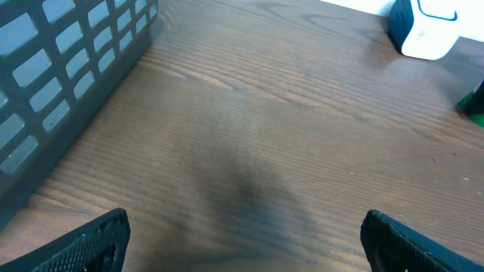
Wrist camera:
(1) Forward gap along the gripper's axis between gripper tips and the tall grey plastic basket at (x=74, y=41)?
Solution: Close to 11.2 centimeters.
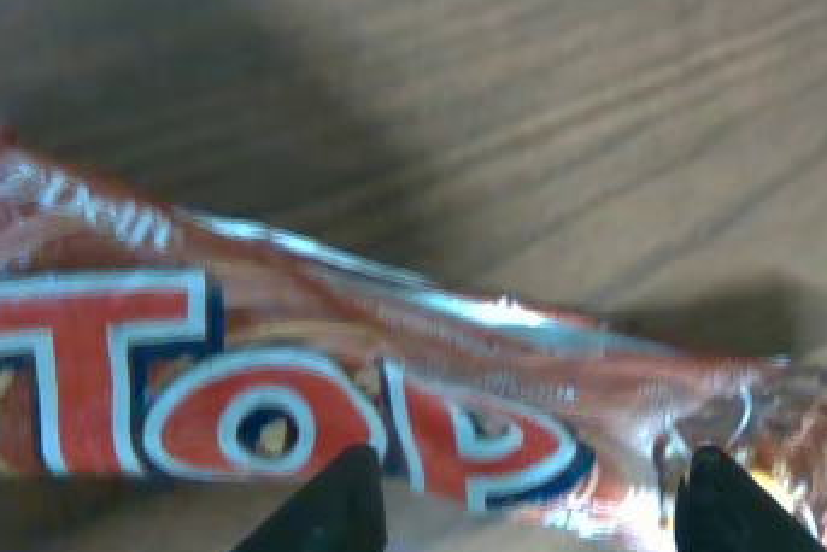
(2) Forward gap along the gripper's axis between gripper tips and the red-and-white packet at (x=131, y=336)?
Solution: Close to 1.6 centimeters.
